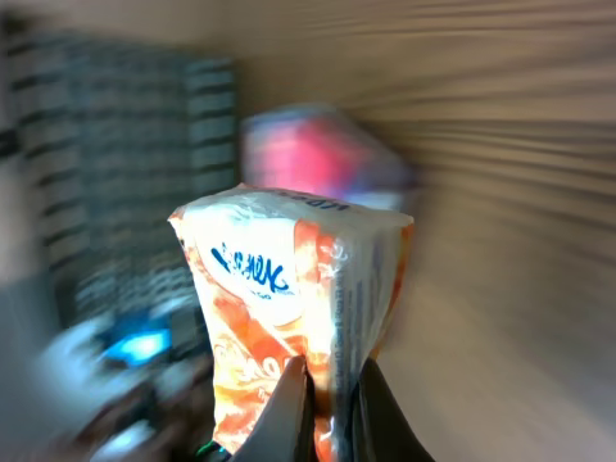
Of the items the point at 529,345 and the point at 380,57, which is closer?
the point at 529,345

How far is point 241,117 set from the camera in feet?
1.660

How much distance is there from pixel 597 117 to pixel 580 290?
5.5cm

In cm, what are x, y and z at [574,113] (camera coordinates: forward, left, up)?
(12.7, -8.5, 3.7)

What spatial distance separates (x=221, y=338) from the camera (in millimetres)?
114

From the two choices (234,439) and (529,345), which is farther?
(529,345)

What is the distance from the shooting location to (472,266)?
0.571ft

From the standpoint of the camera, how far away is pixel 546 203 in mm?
139

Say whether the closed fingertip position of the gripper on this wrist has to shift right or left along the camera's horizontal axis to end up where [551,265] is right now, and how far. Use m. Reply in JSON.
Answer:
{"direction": "right", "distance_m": 0.079}

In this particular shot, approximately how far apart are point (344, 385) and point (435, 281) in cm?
12.7

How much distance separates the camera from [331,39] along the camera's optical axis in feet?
0.903

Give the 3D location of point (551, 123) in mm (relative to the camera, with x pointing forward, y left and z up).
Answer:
(134, -82, 36)

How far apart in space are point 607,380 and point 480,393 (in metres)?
0.061

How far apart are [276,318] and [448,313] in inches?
4.75

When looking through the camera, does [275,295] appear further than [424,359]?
No

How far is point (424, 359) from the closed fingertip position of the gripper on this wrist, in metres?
0.134

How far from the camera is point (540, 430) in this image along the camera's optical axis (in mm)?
149

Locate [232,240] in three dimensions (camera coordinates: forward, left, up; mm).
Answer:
(99, 17, -2)

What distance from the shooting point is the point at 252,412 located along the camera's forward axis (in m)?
0.114

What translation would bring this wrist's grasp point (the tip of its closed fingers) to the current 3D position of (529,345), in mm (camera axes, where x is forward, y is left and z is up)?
(56, -77, -9)

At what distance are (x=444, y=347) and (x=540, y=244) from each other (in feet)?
0.249

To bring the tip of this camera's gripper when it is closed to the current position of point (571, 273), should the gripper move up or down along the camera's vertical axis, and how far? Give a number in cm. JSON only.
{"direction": "up", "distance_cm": 2.0}

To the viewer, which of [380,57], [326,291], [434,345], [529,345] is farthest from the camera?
[380,57]

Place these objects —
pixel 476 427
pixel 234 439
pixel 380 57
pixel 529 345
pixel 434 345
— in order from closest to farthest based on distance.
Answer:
pixel 234 439
pixel 529 345
pixel 476 427
pixel 434 345
pixel 380 57

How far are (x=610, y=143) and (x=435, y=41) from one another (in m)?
0.094

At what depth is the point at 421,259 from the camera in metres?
0.207

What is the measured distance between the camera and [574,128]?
5.00 inches
